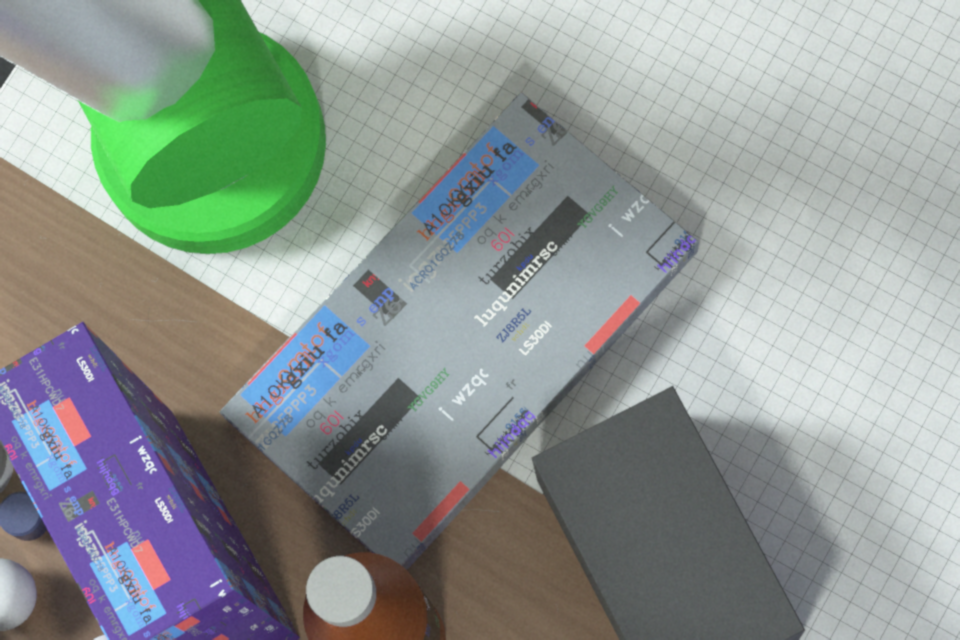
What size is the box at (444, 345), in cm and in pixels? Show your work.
Physical size ≈ 25.0 cm
Edges: (309, 494), (609, 167)
Size in pixels = √((609 - 309)² + (494 - 167)²) = 444 px
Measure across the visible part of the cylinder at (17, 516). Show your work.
Physical size ≈ 2.8 cm
Edges: (7, 496), (30, 540)
Size in pixels = √((30 - 7)² + (540 - 496)²) = 50 px
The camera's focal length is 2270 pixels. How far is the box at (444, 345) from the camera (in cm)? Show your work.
Distance from the camera = focal length × physical size / size in pixels = 2270 × 25.0 / 444 = 127.8 cm
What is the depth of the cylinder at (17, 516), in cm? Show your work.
Distance from the camera = focal length × physical size / size in pixels = 2270 × 2.8 / 50 = 127.1 cm
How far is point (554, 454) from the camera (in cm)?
119.5
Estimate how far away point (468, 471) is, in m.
1.249
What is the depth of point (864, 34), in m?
1.320
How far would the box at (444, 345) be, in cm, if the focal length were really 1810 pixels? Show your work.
Distance from the camera = focal length × physical size / size in pixels = 1810 × 25.0 / 444 = 101.9 cm
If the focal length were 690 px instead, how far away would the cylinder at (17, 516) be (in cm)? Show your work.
Distance from the camera = focal length × physical size / size in pixels = 690 × 2.8 / 50 = 38.6 cm
